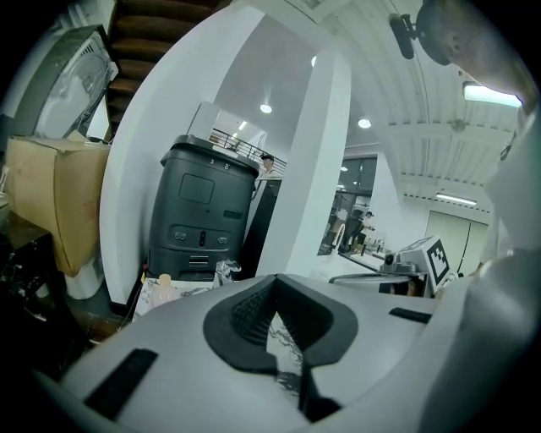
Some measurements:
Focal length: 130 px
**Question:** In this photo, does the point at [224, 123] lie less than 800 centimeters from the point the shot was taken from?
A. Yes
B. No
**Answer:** A

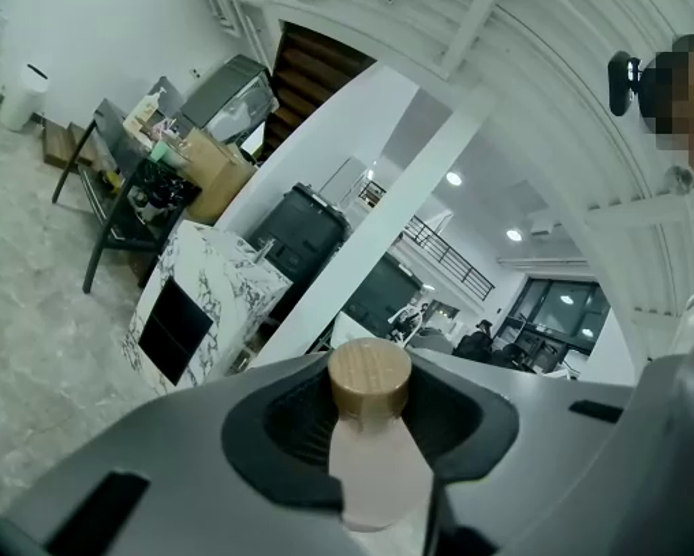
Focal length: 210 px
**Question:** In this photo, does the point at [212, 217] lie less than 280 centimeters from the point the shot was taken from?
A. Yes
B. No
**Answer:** A

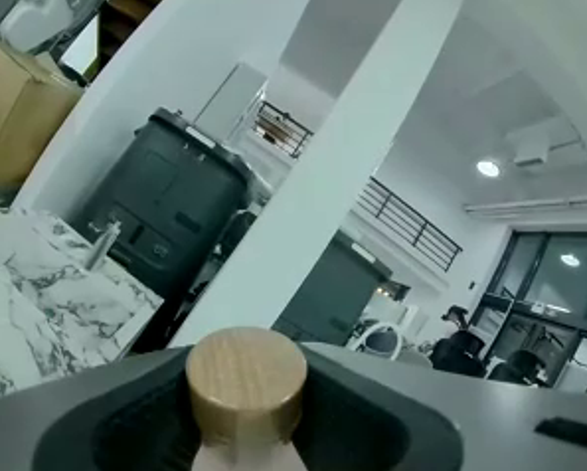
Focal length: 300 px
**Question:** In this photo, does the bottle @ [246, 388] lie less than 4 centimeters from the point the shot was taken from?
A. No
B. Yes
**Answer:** A

